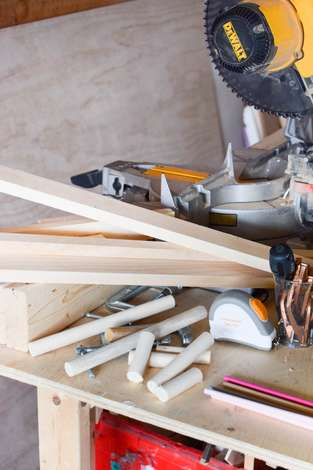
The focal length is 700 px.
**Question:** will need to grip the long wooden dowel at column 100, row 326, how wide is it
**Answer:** 0.016 meters

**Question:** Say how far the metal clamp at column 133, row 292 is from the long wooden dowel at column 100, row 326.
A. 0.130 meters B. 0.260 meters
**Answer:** A

